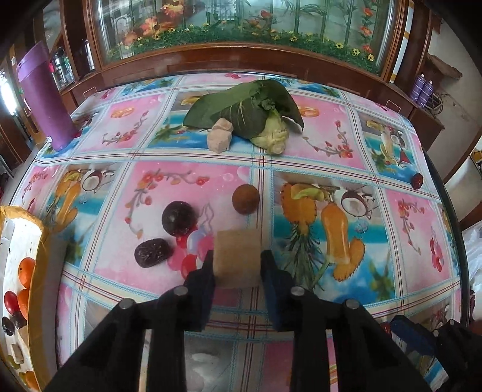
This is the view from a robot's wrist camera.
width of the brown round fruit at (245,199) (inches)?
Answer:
Around 0.8 inches across.
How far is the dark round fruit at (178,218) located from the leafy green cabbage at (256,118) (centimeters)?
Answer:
Around 11.4 centimeters.
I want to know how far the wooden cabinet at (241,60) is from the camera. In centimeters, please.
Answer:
Roughly 74.5 centimeters.
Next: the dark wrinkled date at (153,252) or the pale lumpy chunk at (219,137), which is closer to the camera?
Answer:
The dark wrinkled date, by the look of it.
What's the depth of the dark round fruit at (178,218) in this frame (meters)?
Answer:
Maybe 0.124 meters.
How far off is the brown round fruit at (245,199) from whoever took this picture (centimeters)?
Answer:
It's 13.5 centimeters away.
